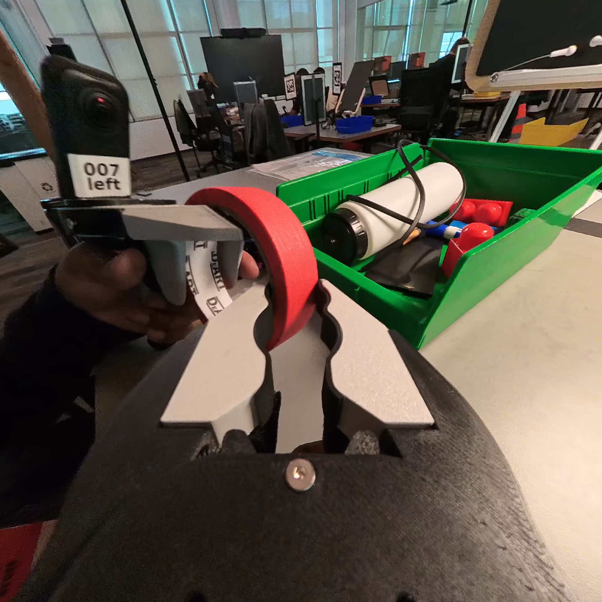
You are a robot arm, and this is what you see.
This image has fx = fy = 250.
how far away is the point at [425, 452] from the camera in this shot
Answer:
Around 5.9cm.
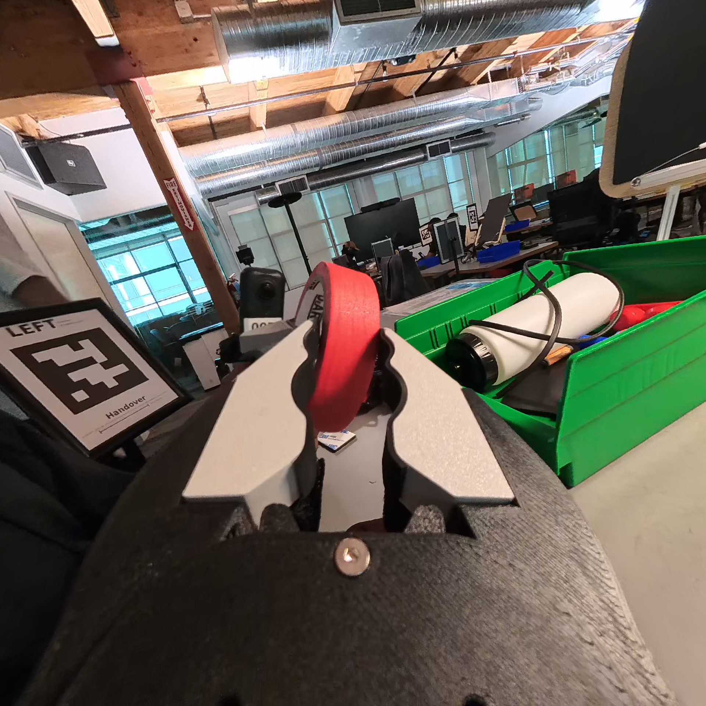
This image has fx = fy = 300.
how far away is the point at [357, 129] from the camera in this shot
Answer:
Around 436.9cm.
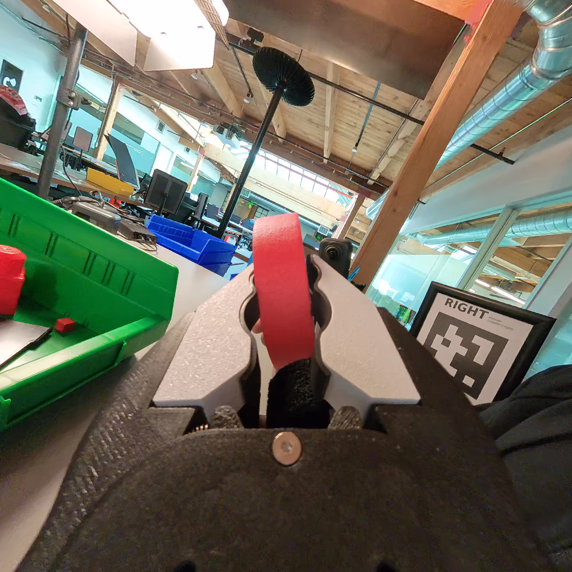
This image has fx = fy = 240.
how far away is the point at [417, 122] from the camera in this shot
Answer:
Around 298.8cm.
